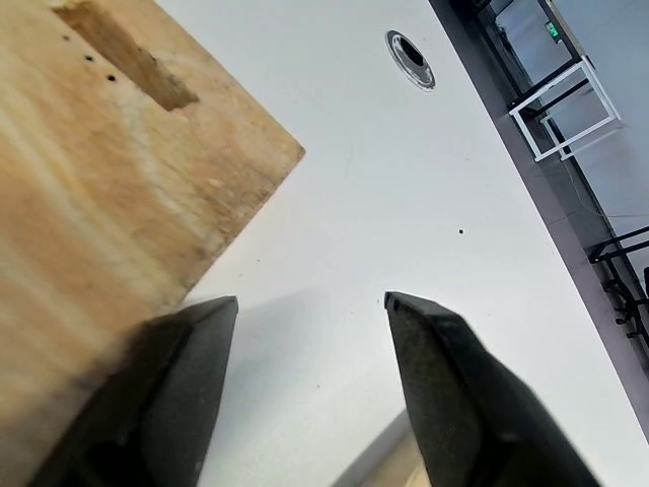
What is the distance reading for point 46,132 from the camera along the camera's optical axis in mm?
77

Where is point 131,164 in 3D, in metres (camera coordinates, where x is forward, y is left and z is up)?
(0.086, 0.052, 0.029)

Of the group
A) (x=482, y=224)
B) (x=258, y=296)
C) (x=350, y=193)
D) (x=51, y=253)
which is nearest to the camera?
(x=51, y=253)

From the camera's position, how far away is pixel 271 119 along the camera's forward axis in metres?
0.117

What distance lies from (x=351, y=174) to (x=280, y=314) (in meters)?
0.089

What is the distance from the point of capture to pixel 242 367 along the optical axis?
102 millimetres

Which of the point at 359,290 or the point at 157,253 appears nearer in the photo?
the point at 157,253

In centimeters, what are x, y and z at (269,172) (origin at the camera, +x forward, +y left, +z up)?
(10.9, 1.8, 3.4)

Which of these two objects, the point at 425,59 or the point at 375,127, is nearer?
the point at 375,127

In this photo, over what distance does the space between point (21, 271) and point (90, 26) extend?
0.079 meters

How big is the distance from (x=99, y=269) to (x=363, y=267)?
0.336ft

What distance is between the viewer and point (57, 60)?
83 mm

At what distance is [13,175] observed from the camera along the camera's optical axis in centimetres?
7.1

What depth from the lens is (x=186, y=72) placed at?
103mm

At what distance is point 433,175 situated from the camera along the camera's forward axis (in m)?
0.210

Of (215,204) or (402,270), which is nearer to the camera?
(215,204)

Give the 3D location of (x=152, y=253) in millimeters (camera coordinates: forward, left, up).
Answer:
(82, 45, 4)

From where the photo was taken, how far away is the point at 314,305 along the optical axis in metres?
0.124

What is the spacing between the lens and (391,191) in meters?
0.178

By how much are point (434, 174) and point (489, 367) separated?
178 mm

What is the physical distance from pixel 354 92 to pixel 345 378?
6.52 inches

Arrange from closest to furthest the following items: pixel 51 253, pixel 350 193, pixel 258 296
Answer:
pixel 51 253, pixel 258 296, pixel 350 193

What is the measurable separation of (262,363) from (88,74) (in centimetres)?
10.1
